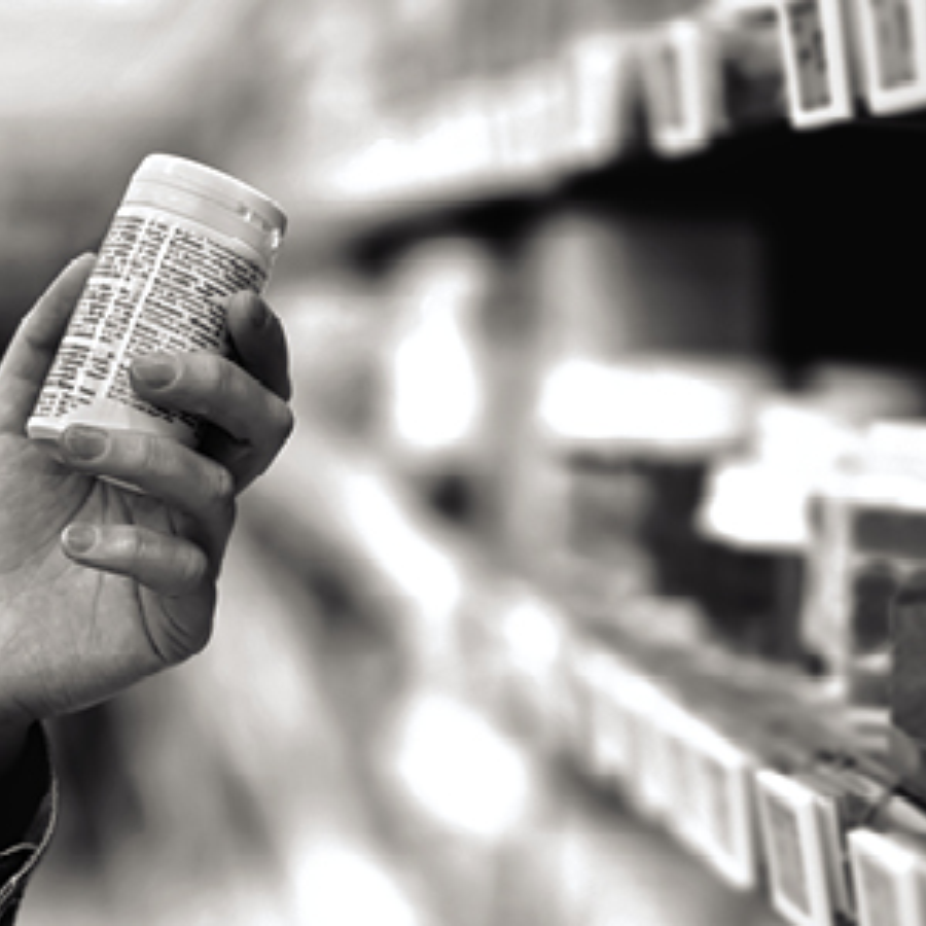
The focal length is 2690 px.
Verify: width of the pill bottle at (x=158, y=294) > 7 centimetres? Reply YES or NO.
NO

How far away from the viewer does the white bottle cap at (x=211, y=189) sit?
about 70.8 centimetres

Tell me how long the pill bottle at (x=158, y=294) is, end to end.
about 8.2 centimetres

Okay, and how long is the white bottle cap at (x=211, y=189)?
about 4.1 centimetres

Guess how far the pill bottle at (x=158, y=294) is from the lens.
about 70.1 centimetres

